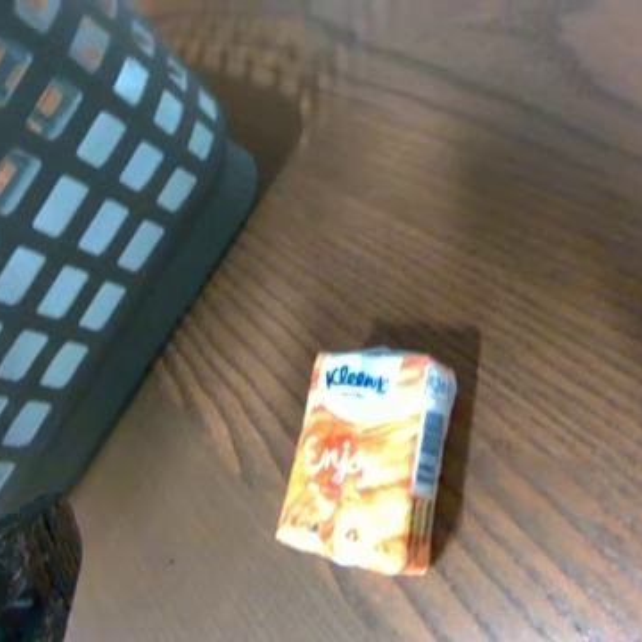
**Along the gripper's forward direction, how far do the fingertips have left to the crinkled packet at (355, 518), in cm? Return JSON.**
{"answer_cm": 7.9}

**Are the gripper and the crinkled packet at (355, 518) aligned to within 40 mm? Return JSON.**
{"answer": false}

